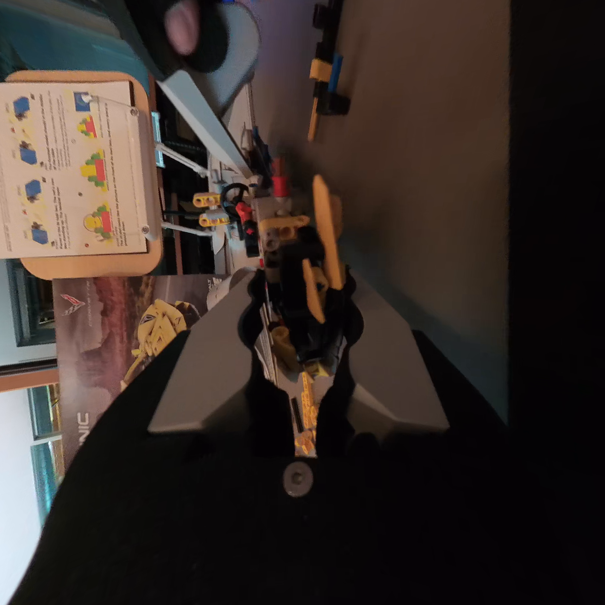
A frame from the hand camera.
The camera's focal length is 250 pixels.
Question: Guess how far the board at <72, 170> is from the lens. Measure in centimetres.
Answer: It's about 43.1 cm away.

Question: I need the depth offset of pixel <243, 165> relative to pixel <129, 403>, please. Measure in centimetres.
Answer: Something like 9.8 cm.

Question: Report the depth value at pixel <269, 368>. Measure in centimetres.
Answer: It's 29.8 cm away.

Question: Pick the nearer of pixel <226, 152> and pixel <421, 116>.
Answer: Pixel <421, 116>.

Question: Give the depth of pixel <71, 424> relative to the camera. Measure in centimetres.
Answer: Estimated at 37.7 cm.

Question: Depth of pixel <82, 314> from the viewer? Measure in centimetres.
Answer: About 39.2 cm.

Question: Please compute the straight-line distance between the board at <72, 170> and pixel <129, 403>. Measure in centimetres.
Answer: My estimate is 56.0 cm.

